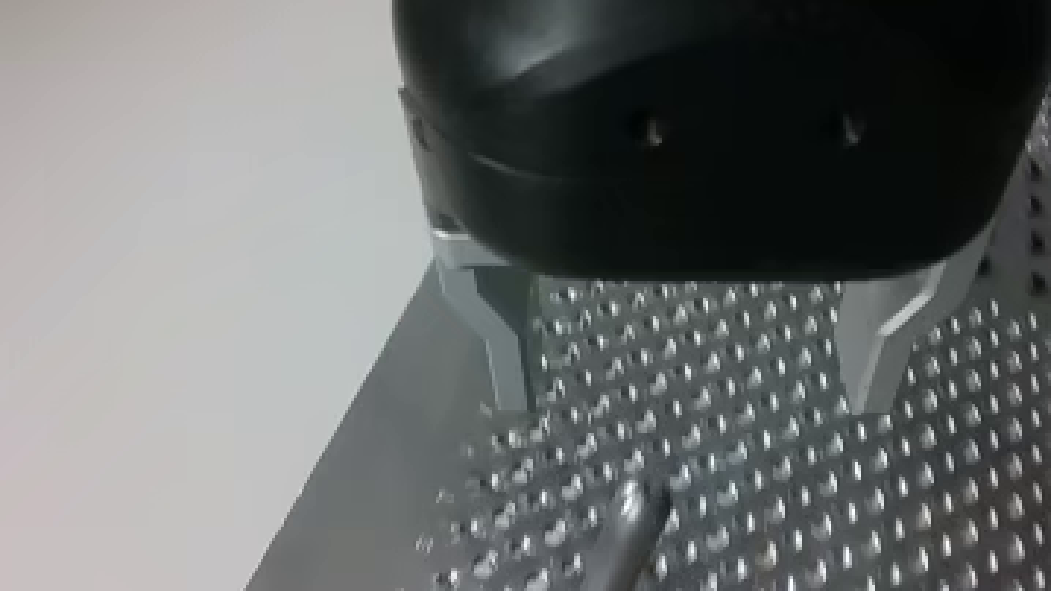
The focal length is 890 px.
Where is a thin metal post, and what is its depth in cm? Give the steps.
Position in the image: (613, 571)
Edge pixels: (586, 565), (633, 584)
Size in the image = √((633 − 586)² + (584 − 565)²) = 51 px
True size ≈ 1.2 cm
Depth = focal length × true size ÷ size in the image = 890 × 1.2 ÷ 51 = 20.9 cm
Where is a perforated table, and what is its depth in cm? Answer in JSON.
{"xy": [1026, 522], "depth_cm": 37.8}
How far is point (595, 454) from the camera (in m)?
0.358
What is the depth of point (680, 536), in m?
0.344
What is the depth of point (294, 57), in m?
0.468
